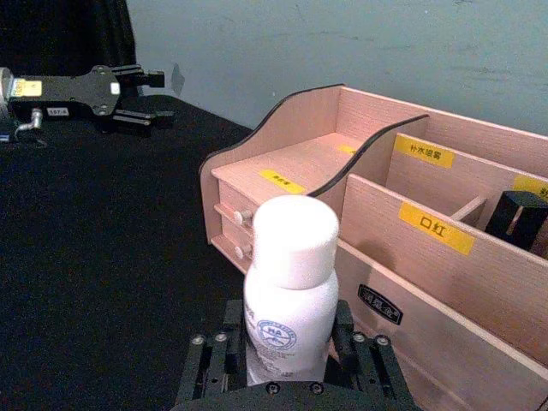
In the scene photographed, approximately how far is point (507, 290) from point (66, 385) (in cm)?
28.4

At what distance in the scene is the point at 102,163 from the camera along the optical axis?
1.669ft

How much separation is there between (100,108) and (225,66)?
371 millimetres

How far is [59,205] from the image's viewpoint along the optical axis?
0.407 meters

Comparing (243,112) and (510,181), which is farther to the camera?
(243,112)

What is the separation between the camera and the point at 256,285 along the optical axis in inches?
5.18

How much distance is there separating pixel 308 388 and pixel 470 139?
0.270 meters

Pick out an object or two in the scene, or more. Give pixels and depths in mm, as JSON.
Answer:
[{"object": "box", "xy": [445, 258], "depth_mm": 219}, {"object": "bottle", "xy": [290, 300], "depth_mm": 126}]

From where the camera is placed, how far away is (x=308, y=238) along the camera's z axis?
11.5 cm

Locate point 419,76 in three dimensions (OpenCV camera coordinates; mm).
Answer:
(172, -151, 390)

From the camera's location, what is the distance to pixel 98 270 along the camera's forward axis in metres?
0.314

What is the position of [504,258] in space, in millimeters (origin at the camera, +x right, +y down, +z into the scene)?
(132, 30, 189)

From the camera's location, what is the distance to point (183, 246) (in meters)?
0.348

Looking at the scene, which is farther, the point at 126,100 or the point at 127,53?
the point at 127,53

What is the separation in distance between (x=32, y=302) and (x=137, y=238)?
107 millimetres

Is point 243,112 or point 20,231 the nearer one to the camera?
point 20,231

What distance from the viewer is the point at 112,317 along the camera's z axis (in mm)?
269

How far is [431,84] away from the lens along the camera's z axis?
1.258ft
